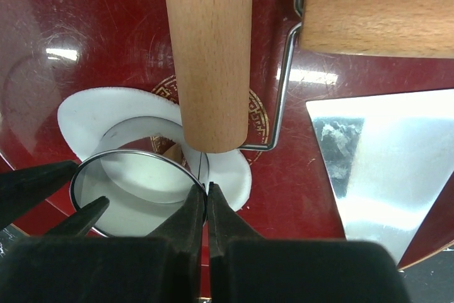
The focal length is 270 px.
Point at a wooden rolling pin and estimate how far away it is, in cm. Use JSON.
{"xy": [210, 24], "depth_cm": 8.9}
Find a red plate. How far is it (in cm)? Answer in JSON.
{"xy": [11, 77], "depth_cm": 14.3}
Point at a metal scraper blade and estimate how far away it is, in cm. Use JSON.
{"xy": [395, 138], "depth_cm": 13.9}
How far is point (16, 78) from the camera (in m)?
0.143
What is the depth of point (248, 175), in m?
0.164
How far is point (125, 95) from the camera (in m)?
0.141
